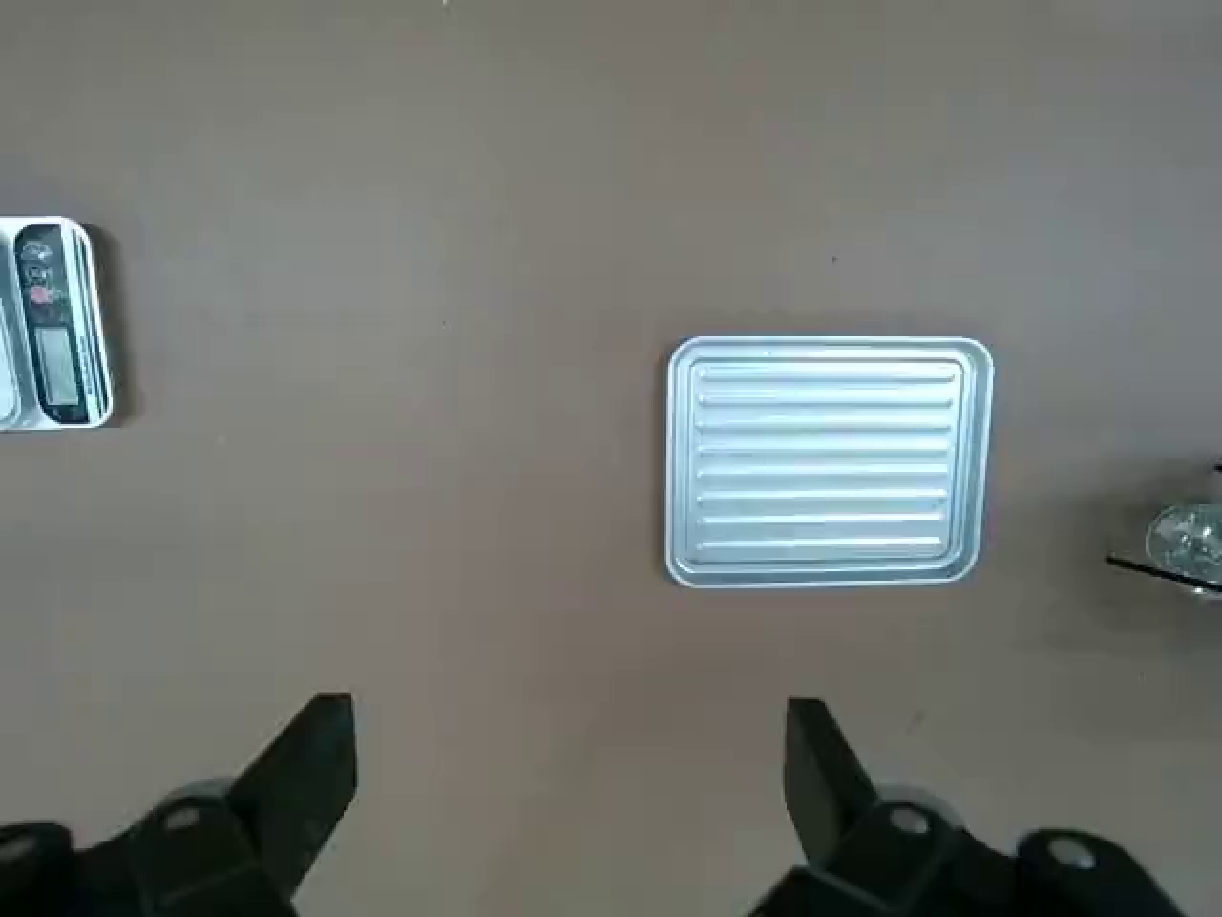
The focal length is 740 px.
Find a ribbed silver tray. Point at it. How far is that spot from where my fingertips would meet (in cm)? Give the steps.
Where the fingertips would meet: at (574, 709), depth ≈ 15.6 cm
Ribbed silver tray: at (829, 457), depth ≈ 59.0 cm
Ahead = object depth − fingertip depth = 59.0 − 15.6 = 43.4 cm
Right of the fingertips ≈ 18.0 cm
Down from the fingertips ≈ -6.0 cm
Straight-line distance = √(ahead² + right² + down²) = √(43.4² + 18.0² + (-6.0)²) = 47.4 cm
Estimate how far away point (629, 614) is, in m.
0.604
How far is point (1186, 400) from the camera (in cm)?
60.4
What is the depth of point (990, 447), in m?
0.600
